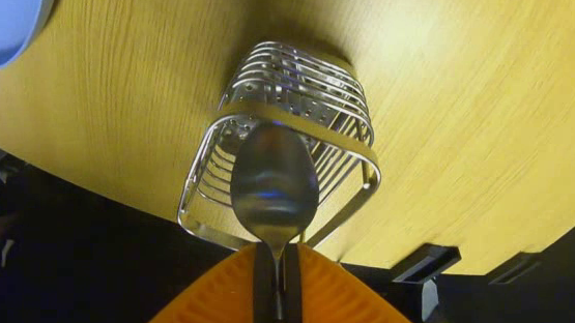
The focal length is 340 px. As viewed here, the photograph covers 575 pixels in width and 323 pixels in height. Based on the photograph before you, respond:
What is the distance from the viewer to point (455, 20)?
0.168 metres

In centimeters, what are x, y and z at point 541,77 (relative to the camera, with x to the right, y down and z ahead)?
(18.0, -6.0, 18.4)

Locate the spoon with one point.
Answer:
(275,184)

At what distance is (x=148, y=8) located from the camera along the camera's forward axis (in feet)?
0.607

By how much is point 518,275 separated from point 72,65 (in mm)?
568

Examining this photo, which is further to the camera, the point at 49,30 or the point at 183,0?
the point at 49,30

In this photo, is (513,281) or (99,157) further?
(513,281)

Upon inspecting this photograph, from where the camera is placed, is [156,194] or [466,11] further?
[156,194]

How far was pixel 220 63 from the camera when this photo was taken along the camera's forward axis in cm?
21.0

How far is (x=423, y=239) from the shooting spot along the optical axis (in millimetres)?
319

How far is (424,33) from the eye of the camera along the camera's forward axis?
7.01 inches

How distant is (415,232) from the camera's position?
1.018 ft

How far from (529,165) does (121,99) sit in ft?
1.128

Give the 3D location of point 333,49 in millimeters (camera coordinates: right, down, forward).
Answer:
(28, -77, 194)

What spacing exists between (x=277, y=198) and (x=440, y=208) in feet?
0.679

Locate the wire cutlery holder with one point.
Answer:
(293, 113)

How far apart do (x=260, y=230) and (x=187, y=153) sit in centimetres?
15.1

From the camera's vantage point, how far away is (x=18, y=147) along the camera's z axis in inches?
12.08

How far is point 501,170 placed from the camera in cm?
24.7
